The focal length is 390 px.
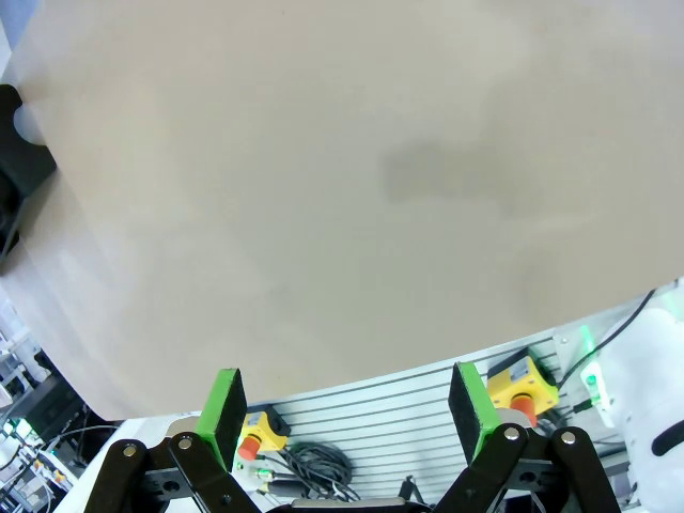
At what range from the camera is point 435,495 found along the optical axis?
0.71 metres

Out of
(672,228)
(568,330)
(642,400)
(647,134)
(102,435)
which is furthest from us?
(102,435)

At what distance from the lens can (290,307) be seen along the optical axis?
382mm

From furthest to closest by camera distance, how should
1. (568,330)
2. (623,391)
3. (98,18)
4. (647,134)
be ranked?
1. (568,330)
2. (623,391)
3. (98,18)
4. (647,134)

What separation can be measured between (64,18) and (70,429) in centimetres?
347.5

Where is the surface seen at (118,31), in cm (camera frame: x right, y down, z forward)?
(-21.8, -22.7, 28.5)

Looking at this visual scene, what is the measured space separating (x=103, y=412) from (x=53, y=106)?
0.64 metres

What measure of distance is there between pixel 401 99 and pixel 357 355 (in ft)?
0.81

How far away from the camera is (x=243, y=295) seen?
0.39 metres

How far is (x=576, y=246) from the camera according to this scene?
272mm

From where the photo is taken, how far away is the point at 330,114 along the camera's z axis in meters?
0.28

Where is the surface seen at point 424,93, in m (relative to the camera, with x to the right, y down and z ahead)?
(0.059, -0.121, 0.254)

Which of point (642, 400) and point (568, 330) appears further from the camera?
point (568, 330)

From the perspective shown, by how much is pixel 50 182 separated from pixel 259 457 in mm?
643

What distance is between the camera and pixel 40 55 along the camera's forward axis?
31.8cm

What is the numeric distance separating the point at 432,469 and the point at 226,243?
58.8cm

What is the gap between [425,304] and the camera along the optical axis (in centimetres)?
33.7

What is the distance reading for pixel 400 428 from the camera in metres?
0.63

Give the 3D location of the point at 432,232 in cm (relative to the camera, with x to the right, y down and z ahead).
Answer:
(7.2, -2.6, 30.4)

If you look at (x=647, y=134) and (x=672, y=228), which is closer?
(x=647, y=134)

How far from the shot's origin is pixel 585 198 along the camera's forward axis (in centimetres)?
25.3

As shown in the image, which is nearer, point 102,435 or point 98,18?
point 98,18

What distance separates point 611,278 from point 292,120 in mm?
296
